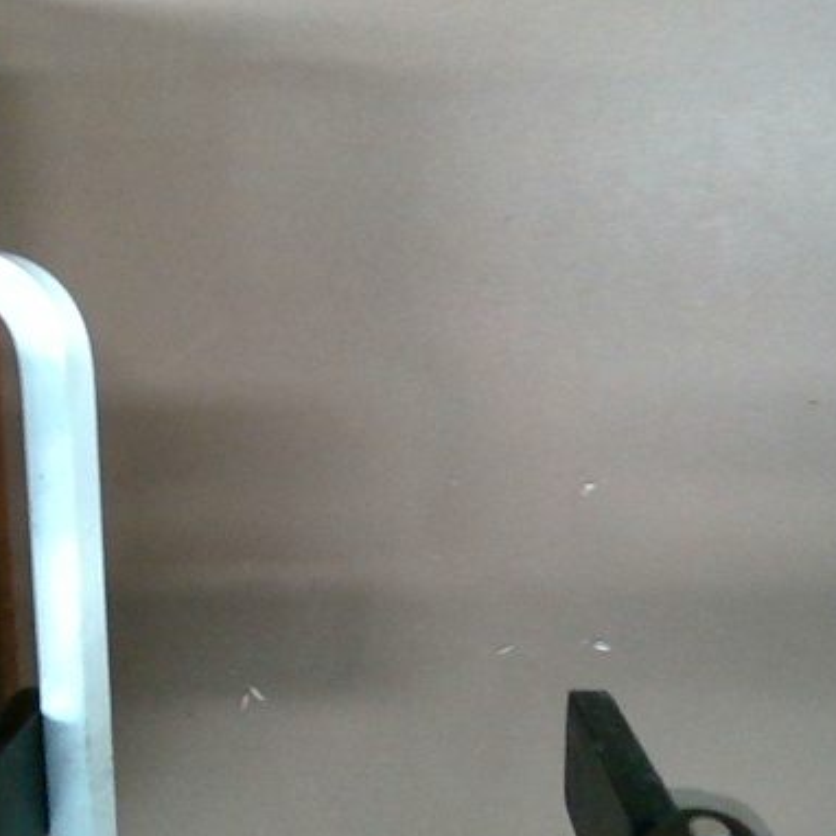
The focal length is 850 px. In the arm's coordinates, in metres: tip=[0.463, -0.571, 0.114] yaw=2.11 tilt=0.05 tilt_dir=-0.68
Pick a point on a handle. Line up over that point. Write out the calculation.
Handle: pixel (38, 307)
Where the gripper would land: (360, 572)
Offset right in the picture ≈ -0.037 m
Offset up in the picture ≈ 0.084 m
Picture right, in the arm's axes = (cos(yaw), sin(yaw)) = (cos(2.11), sin(2.11)) = (-0.513, 0.858)
Picture up, in the arm's axes = (-sin(yaw), cos(yaw)) = (-0.858, -0.513)
Move = offset right × picture right + offset up × picture up = -0.037 × (-0.513, 0.858) + 0.084 × (-0.858, -0.513) = (-0.053, -0.075) m
Goal = tip + move = (0.463, -0.571) + (-0.053, -0.075) = (0.410, -0.646) m
Length of the move = √((-0.053)² + (-0.075)²) = 0.092 m
Lined up already (within 0.02 m)? 0.092 ≥ 0.02, so no
